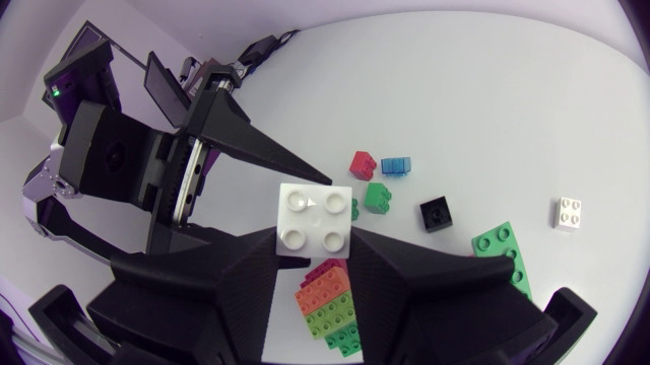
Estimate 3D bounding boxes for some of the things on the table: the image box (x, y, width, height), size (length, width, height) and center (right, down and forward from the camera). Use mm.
- black toy brick: [420, 196, 33, 37]; [34, 32, 21]; [128, 41, 241] mm
- blue translucent toy brick: [381, 157, 30, 19]; [36, 22, 29]; [96, -15, 292] mm

